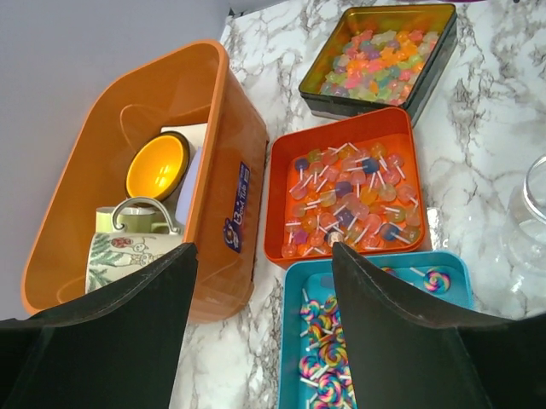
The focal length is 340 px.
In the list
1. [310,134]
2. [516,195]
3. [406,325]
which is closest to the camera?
[406,325]

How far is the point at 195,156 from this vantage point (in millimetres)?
462

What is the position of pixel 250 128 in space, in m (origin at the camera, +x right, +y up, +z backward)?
(-0.035, 0.114, -0.476)

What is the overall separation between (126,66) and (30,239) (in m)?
0.33

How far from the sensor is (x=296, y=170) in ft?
1.64

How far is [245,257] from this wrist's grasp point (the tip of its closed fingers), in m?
0.28

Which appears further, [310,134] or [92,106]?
[92,106]

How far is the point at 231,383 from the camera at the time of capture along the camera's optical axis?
1.360 feet

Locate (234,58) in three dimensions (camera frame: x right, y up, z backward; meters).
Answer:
(-0.088, 0.323, -0.715)

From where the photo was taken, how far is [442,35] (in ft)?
1.38

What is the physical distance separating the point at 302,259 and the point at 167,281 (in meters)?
0.28

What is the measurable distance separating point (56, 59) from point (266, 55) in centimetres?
36.2

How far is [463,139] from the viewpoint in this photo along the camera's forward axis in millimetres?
407

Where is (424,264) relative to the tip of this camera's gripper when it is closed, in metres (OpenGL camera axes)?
(0.165, -0.041, -0.204)

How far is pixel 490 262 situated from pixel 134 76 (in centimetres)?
55.4

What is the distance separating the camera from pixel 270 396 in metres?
0.39

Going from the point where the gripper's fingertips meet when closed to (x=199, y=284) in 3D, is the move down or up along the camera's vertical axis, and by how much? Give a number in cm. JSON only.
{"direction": "down", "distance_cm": 6.0}

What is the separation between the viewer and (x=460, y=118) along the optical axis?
0.42 m

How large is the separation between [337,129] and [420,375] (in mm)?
416

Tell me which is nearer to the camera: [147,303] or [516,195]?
[147,303]

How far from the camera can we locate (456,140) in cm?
41.0

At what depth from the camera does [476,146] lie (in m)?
0.40

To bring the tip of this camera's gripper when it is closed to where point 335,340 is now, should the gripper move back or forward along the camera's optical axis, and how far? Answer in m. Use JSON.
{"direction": "forward", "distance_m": 0.211}

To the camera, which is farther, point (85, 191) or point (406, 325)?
point (85, 191)

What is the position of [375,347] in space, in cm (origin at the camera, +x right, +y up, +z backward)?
(2.6, -3.6, -8.6)

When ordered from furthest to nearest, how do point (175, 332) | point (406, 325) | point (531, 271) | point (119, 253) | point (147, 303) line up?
point (119, 253)
point (531, 271)
point (175, 332)
point (147, 303)
point (406, 325)

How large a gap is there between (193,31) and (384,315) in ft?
2.60
